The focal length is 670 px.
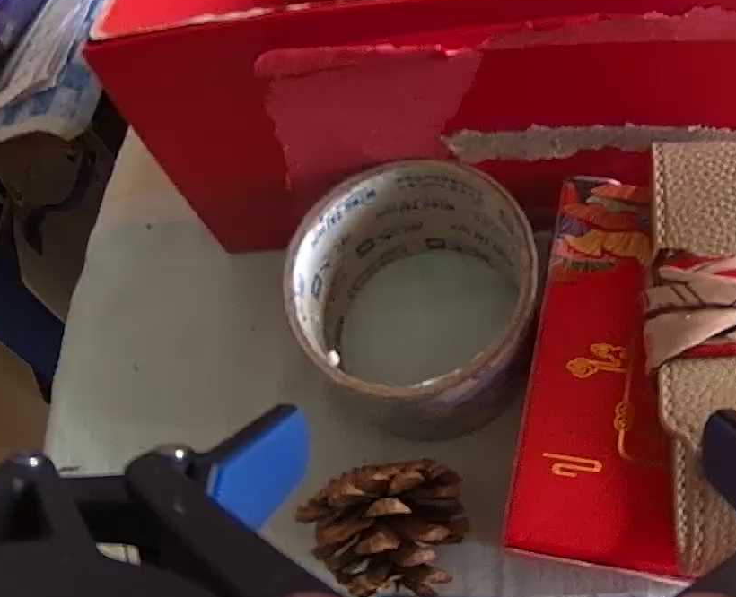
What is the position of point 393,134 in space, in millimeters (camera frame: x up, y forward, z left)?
(52, 207, -7)

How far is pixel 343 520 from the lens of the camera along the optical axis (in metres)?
0.194

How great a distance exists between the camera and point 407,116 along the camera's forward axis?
199mm

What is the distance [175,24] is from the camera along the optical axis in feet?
0.565

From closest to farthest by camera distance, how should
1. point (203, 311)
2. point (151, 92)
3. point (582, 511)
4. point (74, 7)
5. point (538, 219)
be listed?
point (582, 511), point (151, 92), point (538, 219), point (203, 311), point (74, 7)

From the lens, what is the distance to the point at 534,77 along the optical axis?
0.588 ft

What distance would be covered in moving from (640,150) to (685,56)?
4.6cm

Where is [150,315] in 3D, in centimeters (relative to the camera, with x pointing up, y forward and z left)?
(-0.8, 28.8, 9.8)

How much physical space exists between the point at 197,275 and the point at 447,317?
0.113m

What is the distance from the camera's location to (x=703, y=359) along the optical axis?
0.516ft

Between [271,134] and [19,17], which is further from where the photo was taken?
[19,17]

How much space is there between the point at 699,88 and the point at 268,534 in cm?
21.2

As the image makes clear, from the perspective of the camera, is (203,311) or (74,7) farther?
(74,7)

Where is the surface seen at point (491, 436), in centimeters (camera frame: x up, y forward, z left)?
(-4.9, 23.1, -4.3)

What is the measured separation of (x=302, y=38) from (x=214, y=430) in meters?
0.156

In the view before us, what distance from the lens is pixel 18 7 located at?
1.495ft

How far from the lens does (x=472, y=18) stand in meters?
0.160

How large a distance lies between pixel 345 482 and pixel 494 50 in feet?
0.430

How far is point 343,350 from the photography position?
26.0 centimetres

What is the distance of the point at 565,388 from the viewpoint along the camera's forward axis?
0.622ft

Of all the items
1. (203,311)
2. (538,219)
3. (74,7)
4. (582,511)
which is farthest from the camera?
(74,7)

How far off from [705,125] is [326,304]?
0.481 ft

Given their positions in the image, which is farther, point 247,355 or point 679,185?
point 247,355
